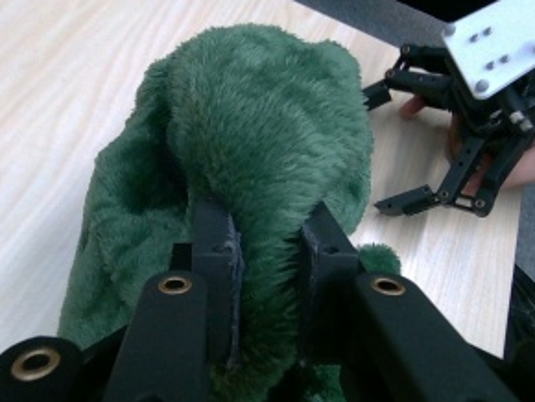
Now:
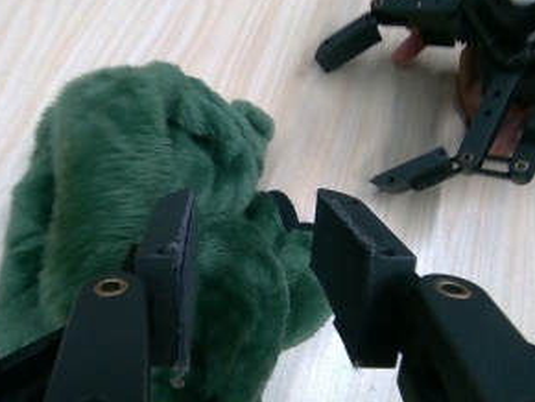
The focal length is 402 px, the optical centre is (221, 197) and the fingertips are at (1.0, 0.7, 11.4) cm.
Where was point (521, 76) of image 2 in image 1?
[486, 140]
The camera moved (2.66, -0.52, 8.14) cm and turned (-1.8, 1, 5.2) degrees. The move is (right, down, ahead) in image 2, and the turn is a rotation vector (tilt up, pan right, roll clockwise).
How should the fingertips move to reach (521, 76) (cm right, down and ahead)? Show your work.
Same point in image 1: (486, 140)
Lens distortion: small
Without the rotation = (486, 140) rotated by (1.8, -1, -5.2) degrees = (471, 104)
Disparity in x = 471 − 521 = -50 px
Pixels from centre = 471 − 221 = 250 px
Depth = (focal length × move right − pixels from centre × move ahead) ÷ disparity = (402 × 2.66 − 250 × 8.14) ÷ (-50) = (1069.32 − 2035) ÷ (-50) = -965.68 ÷ (-50) = 19.3 cm
Right of the camera = (x − centre x) × depth ÷ focal length = (521 − 221) × 19.3 ÷ 402 = 14.4 cm
Down from the camera = (y − centre y) × depth ÷ focal length = (76 − 197) × 19.3 ÷ 402 = -5.8 cm
From the fingertips = (right, down, depth) − fingertips = (14.4, -5.8, 19.3) − (1.0, 0.7, 11.4) = (13.4, -6.5, 7.9) cm
Between the fingers? no
